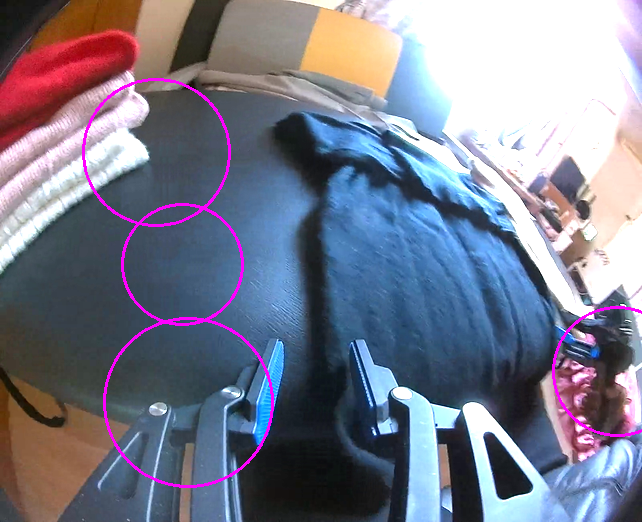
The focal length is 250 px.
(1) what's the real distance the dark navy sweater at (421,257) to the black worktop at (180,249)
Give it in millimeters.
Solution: 197mm
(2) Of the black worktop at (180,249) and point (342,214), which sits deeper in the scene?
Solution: Point (342,214), I'd say.
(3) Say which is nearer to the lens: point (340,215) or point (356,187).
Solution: It's point (340,215).
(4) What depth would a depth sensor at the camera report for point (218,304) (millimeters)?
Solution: Around 140mm.
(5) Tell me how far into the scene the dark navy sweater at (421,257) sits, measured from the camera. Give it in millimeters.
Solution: Depth: 207mm.
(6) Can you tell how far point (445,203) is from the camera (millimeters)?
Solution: It's about 284mm away.
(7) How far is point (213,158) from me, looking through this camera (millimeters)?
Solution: 226mm or so.
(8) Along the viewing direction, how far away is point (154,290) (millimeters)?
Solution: It's 130mm away.
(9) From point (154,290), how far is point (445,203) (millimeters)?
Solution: I'd say 331mm.
